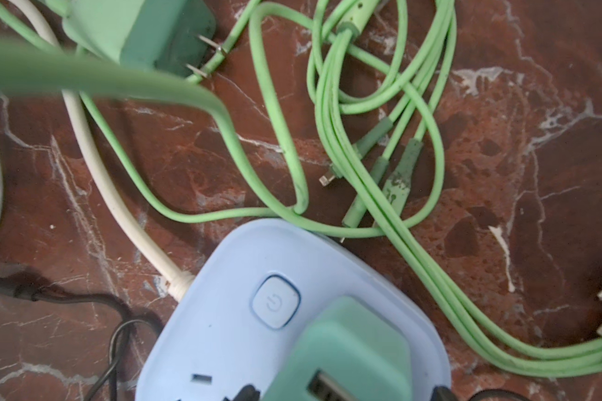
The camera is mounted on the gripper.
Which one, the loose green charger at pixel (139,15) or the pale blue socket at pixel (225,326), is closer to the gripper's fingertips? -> The pale blue socket
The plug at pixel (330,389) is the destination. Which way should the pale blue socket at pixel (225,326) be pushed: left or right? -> Right
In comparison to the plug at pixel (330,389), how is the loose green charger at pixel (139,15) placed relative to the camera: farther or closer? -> Farther
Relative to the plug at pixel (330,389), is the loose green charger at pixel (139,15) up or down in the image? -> Up
